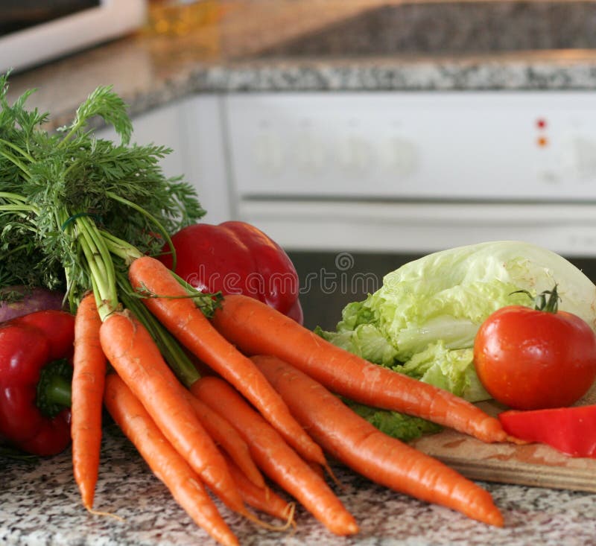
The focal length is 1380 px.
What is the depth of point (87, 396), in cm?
76.2
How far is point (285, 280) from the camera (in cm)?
91.6
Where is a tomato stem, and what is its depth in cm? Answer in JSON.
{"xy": [544, 299], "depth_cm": 79.0}
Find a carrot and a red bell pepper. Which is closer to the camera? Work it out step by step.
Carrot: pixel (346, 369), depth: about 79.4 cm
Red bell pepper: pixel (236, 264), depth: about 89.6 cm
Comparison: 79.4 < 89.6
Answer: carrot
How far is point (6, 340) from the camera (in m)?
0.782
